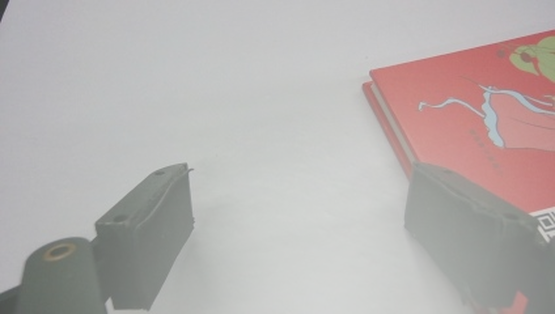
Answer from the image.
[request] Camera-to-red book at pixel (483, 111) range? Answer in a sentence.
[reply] It's 0.108 m away.
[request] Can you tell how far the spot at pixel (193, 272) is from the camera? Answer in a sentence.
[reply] It's roughly 0.098 m from the lens.
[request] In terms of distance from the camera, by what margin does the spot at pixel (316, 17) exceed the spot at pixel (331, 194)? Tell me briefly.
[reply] Roughly 0.049 m.
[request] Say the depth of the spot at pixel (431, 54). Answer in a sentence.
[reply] It's roughly 0.140 m from the lens.
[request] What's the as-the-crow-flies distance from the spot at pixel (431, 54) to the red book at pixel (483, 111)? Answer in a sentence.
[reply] I'd say 0.047 m.
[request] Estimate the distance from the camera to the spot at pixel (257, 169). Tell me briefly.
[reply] 0.115 m.
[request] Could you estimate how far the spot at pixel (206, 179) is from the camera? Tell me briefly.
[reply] Close to 0.115 m.
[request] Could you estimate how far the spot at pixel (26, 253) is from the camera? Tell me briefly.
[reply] Depth: 0.104 m.
